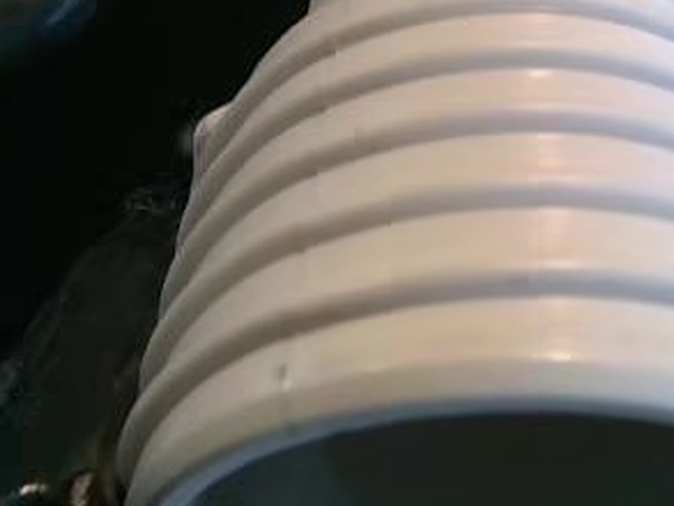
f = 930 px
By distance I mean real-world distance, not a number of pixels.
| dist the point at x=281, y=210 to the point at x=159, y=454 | 16 mm |
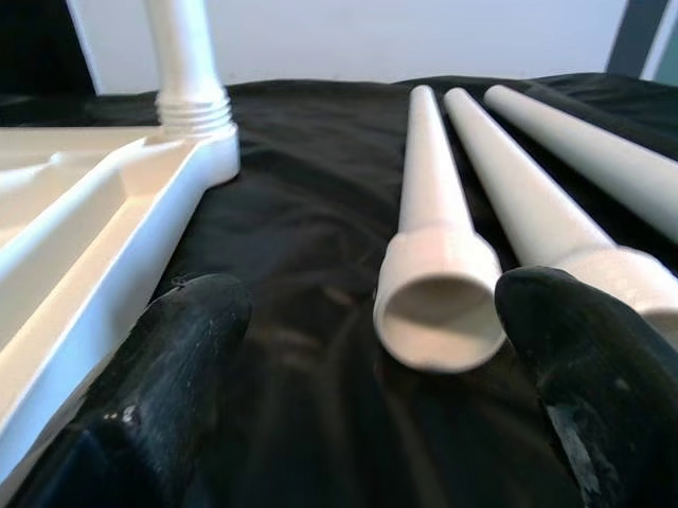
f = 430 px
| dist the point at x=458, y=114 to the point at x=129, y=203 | 288 mm |
